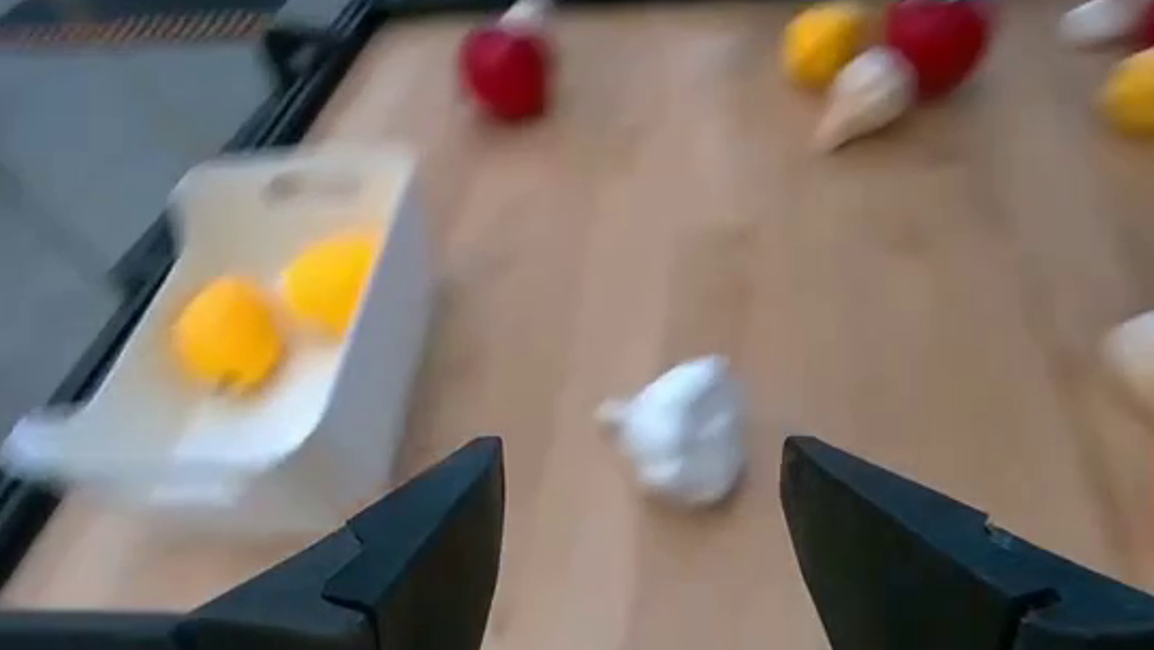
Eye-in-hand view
The straight-line distance between the garlic bulb at [872, 84] and the red tomato at [941, 13] is 7 centimetres.
The real width of the lemon at [227, 334] is roughly 5 centimetres.
Of the lemon at [227, 334] and the red tomato at [941, 13], the one farther from the camera is the red tomato.
The distance from the camera to the garlic bulb at [872, 84] is 42 centimetres.
The real width of the garlic bulb at [872, 84] is roughly 4 centimetres.
